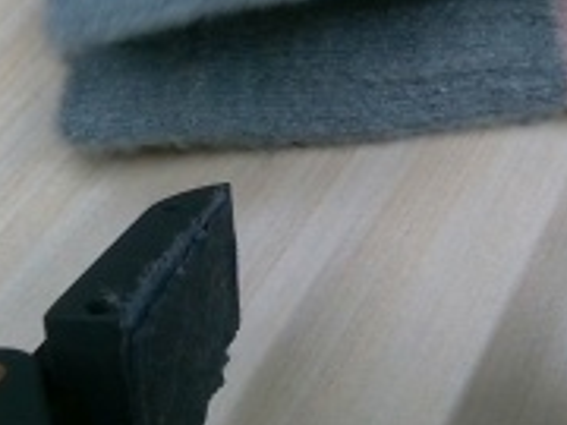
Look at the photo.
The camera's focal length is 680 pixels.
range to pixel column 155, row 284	0.072 m.
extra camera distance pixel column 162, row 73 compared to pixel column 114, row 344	0.073 m.
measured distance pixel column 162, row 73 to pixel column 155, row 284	0.075 m.
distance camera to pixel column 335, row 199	0.134 m.
